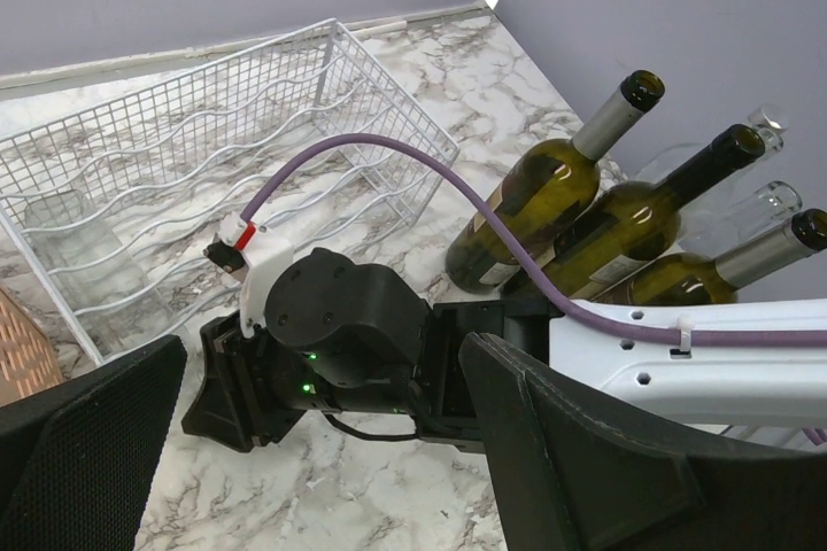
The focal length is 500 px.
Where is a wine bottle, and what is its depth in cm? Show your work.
Position in the image: (619, 235)
Edge pixels: (633, 182), (677, 234)
Span in pixels = √((677 − 633)² + (234 − 182)²) = 68 px
True span ≈ 5.6 cm
Depth = focal length × true span / span in pixels = 500 × 5.6 / 68 = 41.2 cm
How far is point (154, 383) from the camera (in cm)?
12.6
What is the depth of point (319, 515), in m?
0.447
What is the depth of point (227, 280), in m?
0.526
